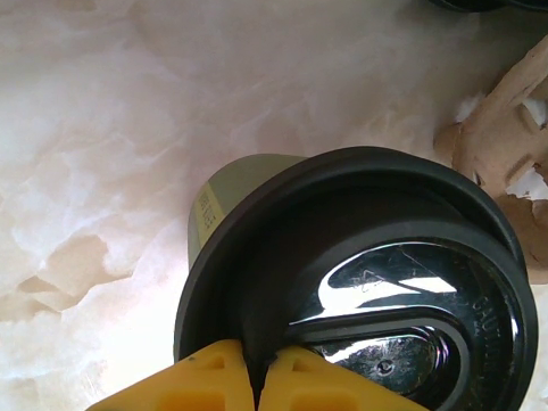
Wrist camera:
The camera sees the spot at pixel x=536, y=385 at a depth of 0.284 m.
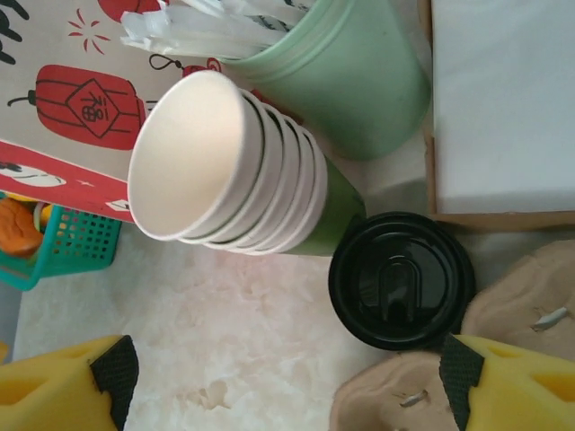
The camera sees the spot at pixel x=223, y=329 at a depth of 0.364 m.
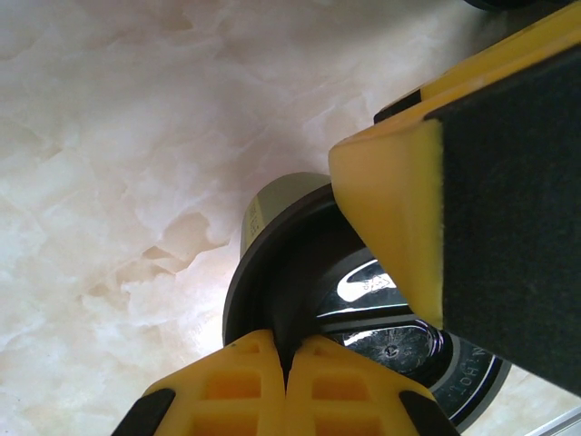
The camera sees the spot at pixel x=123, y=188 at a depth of 0.183 m.
